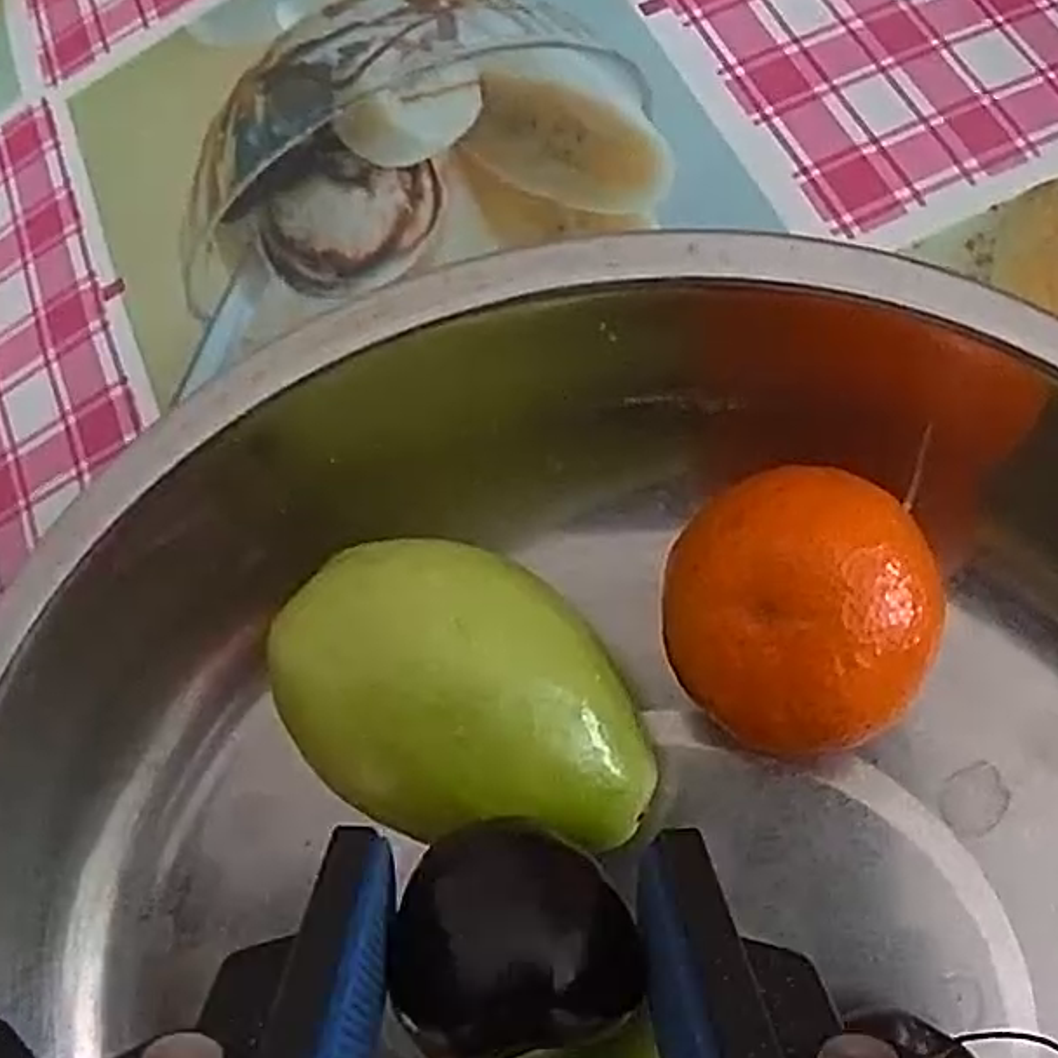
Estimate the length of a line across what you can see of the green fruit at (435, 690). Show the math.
True span ≈ 4.7 cm
Edge pixels: (270, 681), (634, 701)
Apparent span = sqrt((634 - 270)^2 + (701 - 681)^2) = 365 px
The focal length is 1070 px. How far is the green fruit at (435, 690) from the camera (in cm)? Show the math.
Distance = focal length * true span / apparent span = 1070 * 4.7 / 365 = 13.8 cm
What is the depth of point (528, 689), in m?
0.130
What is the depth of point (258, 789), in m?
0.167
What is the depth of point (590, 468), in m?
0.159
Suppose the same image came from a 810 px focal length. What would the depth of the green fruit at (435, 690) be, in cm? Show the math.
Distance = focal length * true span / apparent span = 810 * 4.7 / 365 = 10.4 cm
